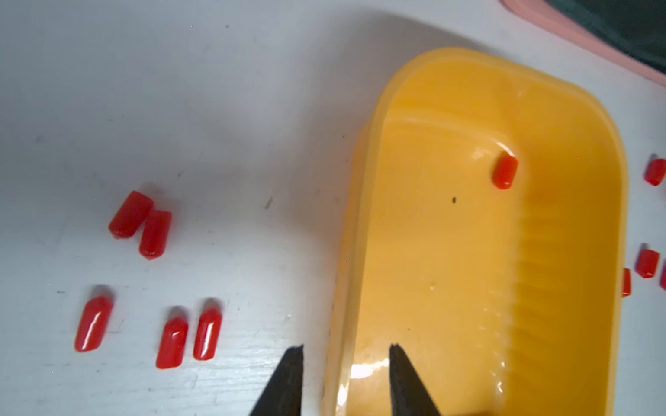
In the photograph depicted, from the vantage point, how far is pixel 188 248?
17.0 cm

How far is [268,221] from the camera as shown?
0.588ft

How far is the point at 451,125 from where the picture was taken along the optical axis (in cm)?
19.6

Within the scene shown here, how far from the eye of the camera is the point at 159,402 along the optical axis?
17.0 cm

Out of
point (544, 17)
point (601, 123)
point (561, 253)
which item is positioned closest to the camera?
point (601, 123)

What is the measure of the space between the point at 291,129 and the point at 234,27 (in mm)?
65

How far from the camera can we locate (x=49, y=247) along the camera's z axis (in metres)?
0.16

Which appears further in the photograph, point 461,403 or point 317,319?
point 461,403

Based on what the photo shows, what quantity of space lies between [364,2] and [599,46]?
200 mm

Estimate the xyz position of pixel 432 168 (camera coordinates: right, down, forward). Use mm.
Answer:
(70, -26, 198)

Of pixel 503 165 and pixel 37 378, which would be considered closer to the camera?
pixel 37 378

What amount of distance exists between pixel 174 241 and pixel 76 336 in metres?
0.06

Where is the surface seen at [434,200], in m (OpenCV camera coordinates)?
(0.071, -0.005, 0.199)

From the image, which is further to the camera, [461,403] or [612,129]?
[461,403]

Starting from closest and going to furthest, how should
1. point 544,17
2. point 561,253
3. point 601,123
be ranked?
point 601,123 → point 561,253 → point 544,17

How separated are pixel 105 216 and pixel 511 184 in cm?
25.7

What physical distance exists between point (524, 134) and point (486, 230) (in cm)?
6.8

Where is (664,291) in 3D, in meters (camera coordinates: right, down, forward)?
(0.310, 0.073, 0.259)

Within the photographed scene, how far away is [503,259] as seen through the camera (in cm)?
21.3

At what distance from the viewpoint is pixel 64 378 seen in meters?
0.16

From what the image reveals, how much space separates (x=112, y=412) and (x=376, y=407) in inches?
5.91

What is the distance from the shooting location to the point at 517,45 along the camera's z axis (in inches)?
8.52

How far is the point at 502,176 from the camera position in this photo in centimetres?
20.5
